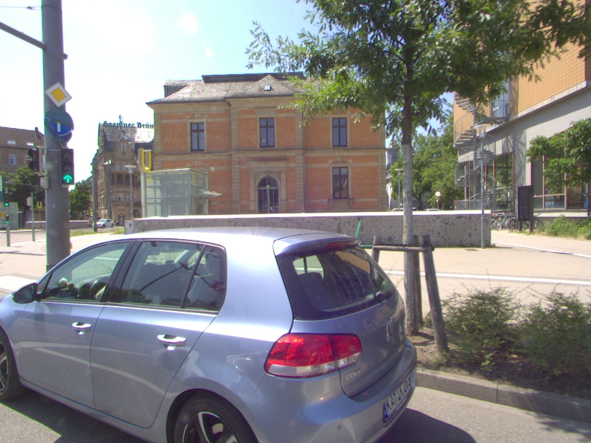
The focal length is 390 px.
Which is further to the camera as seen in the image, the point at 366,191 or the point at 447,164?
the point at 447,164

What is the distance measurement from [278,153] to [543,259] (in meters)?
23.7

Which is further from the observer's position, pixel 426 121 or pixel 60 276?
pixel 426 121

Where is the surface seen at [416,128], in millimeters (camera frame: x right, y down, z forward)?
(1496, -1102, 4818)

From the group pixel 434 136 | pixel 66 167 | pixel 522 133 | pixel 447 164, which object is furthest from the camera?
pixel 447 164

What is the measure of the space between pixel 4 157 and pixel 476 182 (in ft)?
277

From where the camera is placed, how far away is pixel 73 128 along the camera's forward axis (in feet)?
29.3

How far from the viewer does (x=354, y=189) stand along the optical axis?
3296cm

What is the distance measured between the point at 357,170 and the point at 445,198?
11.8 m

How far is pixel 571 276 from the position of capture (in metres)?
8.27

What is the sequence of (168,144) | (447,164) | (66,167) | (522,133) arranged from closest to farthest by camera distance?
(66,167) < (522,133) < (168,144) < (447,164)

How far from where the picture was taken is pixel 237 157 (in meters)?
32.4

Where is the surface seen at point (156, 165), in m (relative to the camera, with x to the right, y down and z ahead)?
(-12.22, -4.72, 33.34)

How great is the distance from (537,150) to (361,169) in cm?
1447

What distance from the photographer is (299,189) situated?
106 ft

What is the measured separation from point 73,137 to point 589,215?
2380 centimetres

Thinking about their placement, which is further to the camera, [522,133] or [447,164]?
[447,164]

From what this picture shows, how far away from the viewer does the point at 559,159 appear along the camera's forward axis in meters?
19.9

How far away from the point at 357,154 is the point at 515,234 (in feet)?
47.1

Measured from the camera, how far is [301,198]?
106 ft

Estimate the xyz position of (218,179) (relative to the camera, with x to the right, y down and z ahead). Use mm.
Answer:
(-6726, -3513, 33304)

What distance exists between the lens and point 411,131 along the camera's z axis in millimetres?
4518

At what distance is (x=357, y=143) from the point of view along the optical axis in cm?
3293
